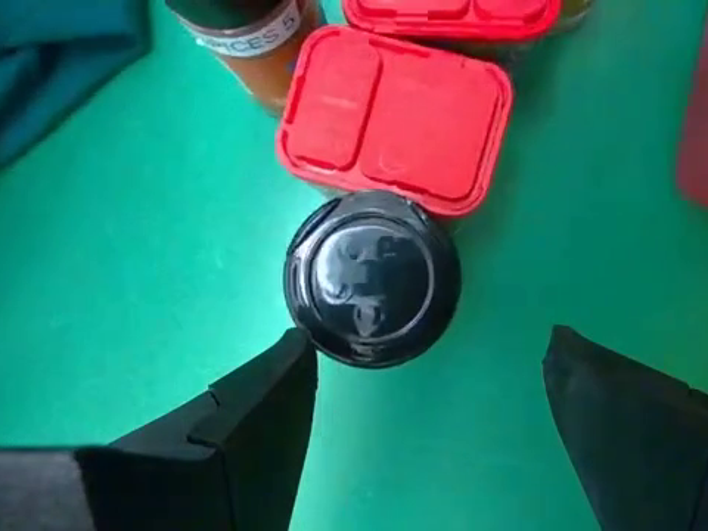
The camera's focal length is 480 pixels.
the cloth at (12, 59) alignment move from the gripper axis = 18.2 cm left / 7.2 cm up.
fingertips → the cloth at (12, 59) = 24.0 cm.
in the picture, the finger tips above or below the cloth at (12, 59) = Below.
